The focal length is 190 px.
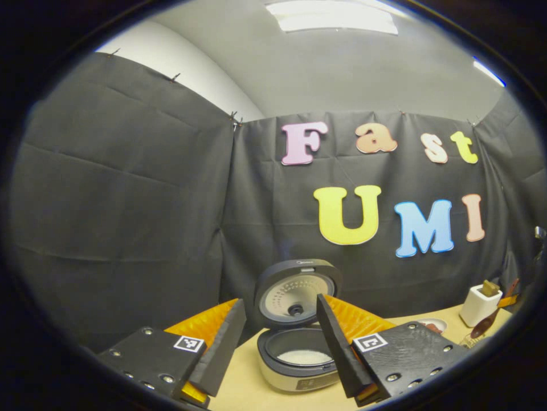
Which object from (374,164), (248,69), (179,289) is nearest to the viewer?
(179,289)

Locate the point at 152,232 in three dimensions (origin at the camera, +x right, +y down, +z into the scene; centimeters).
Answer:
(-52.1, 13.0, 65.0)

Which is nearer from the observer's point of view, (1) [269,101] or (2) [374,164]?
(2) [374,164]

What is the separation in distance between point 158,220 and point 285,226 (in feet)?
2.046

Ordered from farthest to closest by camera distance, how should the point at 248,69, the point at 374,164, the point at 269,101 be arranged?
1. the point at 269,101
2. the point at 248,69
3. the point at 374,164

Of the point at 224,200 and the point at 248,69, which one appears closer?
the point at 224,200

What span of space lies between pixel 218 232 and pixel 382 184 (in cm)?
95.3

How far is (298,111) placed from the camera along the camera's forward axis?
8.599ft

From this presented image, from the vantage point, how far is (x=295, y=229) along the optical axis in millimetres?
911

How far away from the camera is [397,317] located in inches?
22.66

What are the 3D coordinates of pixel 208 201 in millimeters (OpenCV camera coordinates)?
(-370, -24, 993)

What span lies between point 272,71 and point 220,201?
2293 mm

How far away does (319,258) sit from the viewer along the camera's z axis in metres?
0.822

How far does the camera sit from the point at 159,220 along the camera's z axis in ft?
2.286

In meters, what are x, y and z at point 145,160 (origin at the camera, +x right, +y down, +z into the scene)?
(-0.580, -0.229, 0.652)

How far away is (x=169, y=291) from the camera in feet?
2.101

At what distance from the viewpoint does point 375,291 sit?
675 mm

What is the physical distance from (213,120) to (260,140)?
1.267 ft

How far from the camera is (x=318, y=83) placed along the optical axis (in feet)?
6.378

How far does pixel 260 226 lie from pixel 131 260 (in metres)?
0.677

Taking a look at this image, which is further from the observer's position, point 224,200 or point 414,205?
point 224,200

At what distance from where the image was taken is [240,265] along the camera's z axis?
0.962 m

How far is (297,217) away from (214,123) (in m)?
0.925
